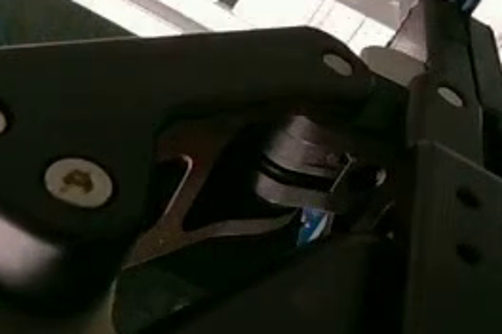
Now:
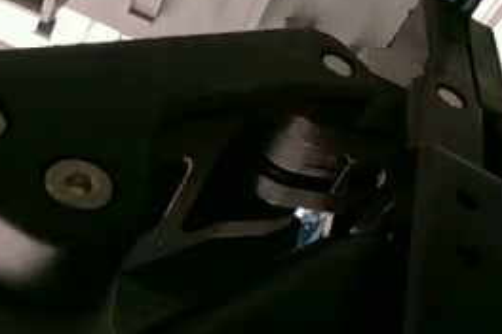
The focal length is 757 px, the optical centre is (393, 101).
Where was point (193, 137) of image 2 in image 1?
on the gripper
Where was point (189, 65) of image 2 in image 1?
on the gripper
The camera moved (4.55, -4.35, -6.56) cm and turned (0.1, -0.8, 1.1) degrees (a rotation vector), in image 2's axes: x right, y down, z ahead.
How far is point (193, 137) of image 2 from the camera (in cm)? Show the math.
In image 1: it moves with the camera, so can't triangulate
Depth: about 9.8 cm
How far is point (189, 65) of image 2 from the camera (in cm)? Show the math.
In image 1: it moves with the camera, so can't triangulate
Depth: about 10.0 cm
